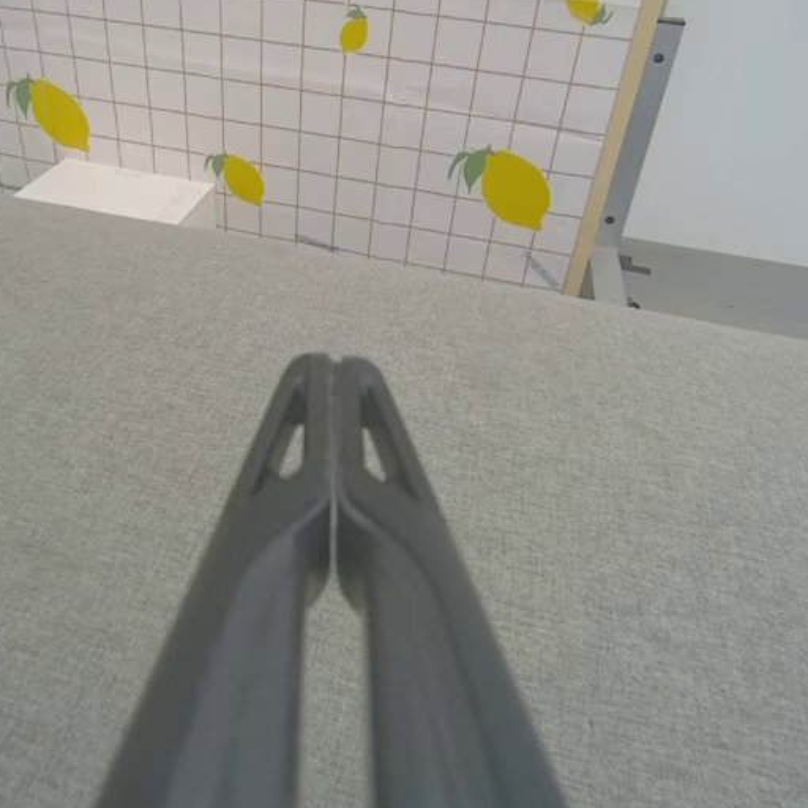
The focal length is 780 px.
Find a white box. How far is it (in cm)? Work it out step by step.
Position in the image: (97, 187)
Opposite edges: (40, 176), (214, 207)
Size in pixels = √((214 − 40)² + (207 − 176)²) = 177 px
Actual size ≈ 23.1 cm
Depth = focal length × actual size / size in pixels = 780 × 23.1 / 177 = 101.8 cm
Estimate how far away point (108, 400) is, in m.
0.322
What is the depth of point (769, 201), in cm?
98.4
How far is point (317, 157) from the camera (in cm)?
94.4
